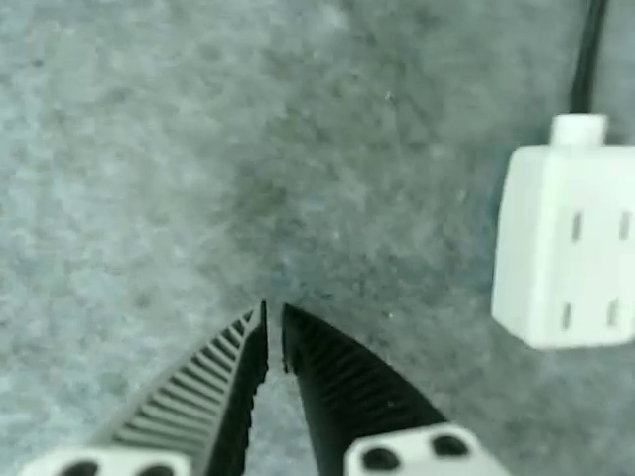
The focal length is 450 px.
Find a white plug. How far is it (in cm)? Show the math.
Position in the image: (566, 248)
Endpoints: (563, 115), (563, 347)
Span in pixels = 347 − 115 = 232 px
Actual span ≈ 5.6 cm
Distance from the camera = focal length × actual span / span in pixels = 450 × 5.6 / 232 = 10.9 cm
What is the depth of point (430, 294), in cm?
12.5
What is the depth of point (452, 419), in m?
0.134
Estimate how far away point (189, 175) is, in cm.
11.6
